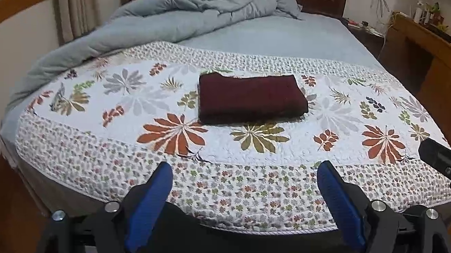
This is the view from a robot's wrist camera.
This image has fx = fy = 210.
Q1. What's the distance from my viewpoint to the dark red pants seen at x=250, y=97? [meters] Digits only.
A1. 0.625

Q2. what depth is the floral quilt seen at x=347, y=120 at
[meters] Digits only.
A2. 0.636

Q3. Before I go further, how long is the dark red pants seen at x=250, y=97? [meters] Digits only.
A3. 0.330

